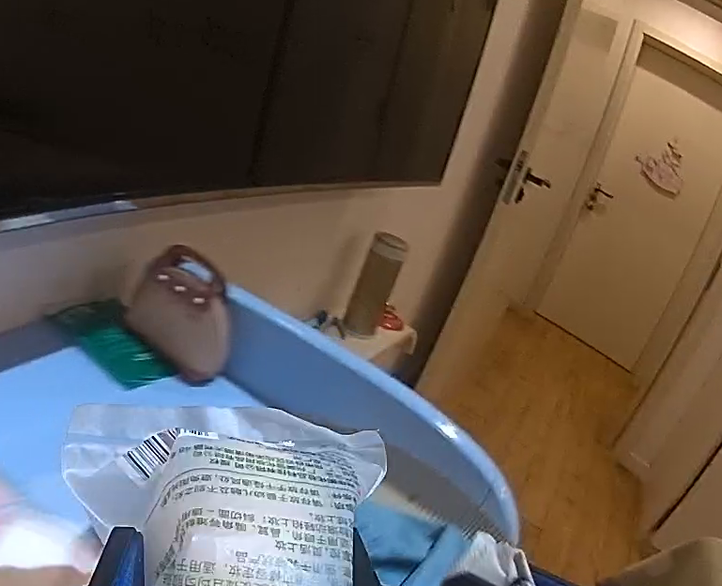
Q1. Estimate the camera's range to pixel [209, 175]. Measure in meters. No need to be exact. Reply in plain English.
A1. The z-distance from the camera to pixel [209, 175] is 0.48 m.

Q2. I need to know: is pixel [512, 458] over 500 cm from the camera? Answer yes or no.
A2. No

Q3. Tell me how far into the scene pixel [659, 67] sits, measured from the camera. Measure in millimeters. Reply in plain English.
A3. In this image, the depth of pixel [659, 67] is roughly 3105 mm.

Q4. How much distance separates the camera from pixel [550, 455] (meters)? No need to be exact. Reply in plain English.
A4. Looking through the camera, pixel [550, 455] is about 2.48 m away.

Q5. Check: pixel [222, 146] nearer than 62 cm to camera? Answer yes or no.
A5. Yes

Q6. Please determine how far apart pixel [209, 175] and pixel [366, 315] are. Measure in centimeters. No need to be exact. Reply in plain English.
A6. From pixel [209, 175] to pixel [366, 315] it is 70 cm.

